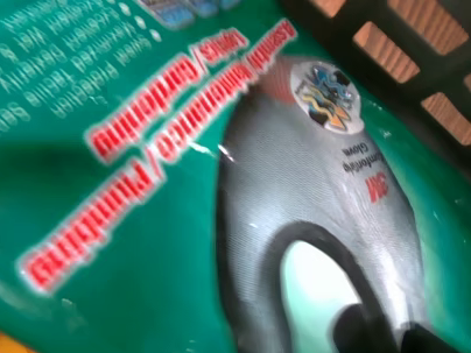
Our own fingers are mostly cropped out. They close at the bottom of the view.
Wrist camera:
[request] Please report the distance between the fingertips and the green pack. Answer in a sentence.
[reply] Measured at the fingertips, my distance to the green pack is 44 mm.
